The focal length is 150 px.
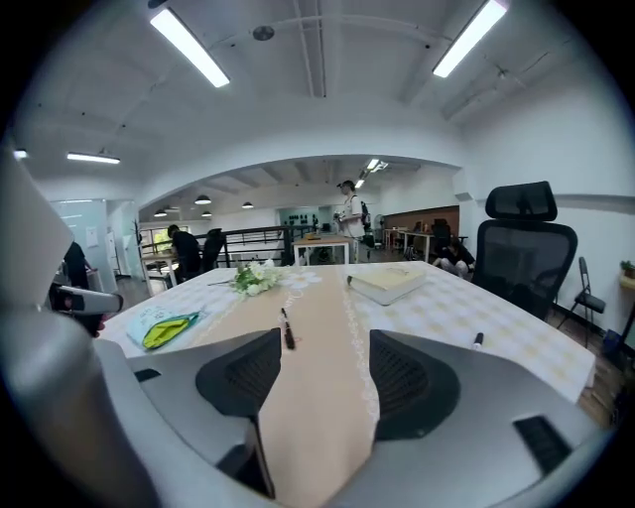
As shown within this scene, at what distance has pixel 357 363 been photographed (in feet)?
0.64

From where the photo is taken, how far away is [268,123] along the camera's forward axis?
87.62 inches

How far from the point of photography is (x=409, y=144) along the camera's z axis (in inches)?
87.01

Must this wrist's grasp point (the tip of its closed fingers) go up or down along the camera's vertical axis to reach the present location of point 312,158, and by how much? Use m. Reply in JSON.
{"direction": "up", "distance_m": 1.879}

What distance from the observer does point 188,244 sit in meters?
1.88

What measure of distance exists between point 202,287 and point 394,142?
3.41 meters

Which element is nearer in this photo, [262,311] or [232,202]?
[262,311]

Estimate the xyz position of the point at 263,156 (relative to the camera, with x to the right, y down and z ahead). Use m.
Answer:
(-1.081, -1.897, 2.394)

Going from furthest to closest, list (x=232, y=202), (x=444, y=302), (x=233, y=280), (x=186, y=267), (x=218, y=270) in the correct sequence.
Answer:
(x=232, y=202)
(x=186, y=267)
(x=218, y=270)
(x=233, y=280)
(x=444, y=302)

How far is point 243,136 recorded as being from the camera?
2.28m

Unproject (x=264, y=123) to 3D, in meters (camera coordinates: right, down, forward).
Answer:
(-1.096, -2.593, 2.222)

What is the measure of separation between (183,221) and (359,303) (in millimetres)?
6710

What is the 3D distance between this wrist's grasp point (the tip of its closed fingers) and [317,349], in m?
0.16

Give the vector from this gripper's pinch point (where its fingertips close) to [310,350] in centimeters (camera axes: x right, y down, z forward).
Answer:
(-1.2, 10.6, 12.3)

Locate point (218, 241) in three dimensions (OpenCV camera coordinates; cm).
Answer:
(-155.0, -23.6, 200.5)

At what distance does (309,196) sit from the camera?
502.8 cm

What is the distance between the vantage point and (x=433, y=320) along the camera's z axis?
0.26m

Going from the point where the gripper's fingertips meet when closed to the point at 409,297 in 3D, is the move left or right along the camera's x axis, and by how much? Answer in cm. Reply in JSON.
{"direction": "right", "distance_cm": 25.6}

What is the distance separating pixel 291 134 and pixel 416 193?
386.7 centimetres

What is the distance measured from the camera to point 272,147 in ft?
7.72

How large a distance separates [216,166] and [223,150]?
1.170 ft

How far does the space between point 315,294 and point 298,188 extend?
5285mm

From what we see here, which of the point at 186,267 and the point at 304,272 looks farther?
the point at 186,267

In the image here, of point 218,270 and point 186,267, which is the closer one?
point 218,270

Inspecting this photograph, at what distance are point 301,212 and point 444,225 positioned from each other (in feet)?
14.08

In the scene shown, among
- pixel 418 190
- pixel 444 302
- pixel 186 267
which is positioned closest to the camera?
pixel 444 302

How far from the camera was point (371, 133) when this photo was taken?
222.5cm
